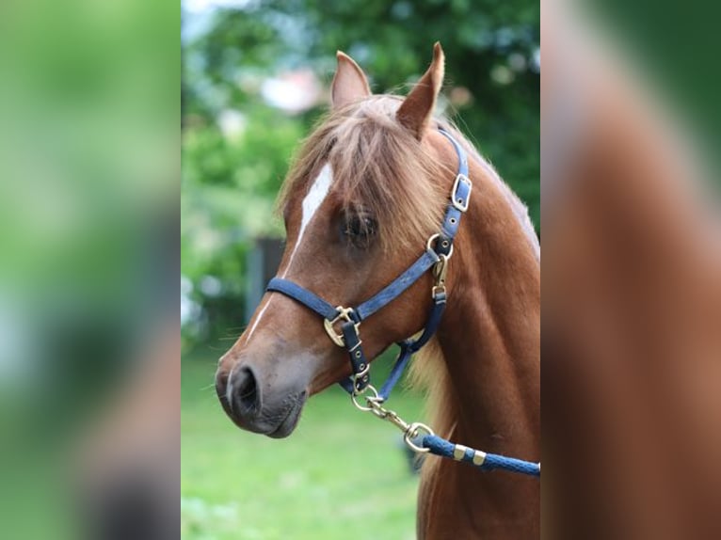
Compared to 0.085 ft, is the brass buckle seen at column 332, row 324 wider? Answer yes or no.
Yes.
What's the depth to the brass buckle seen at column 332, row 324? In feet, please.
6.4 ft.
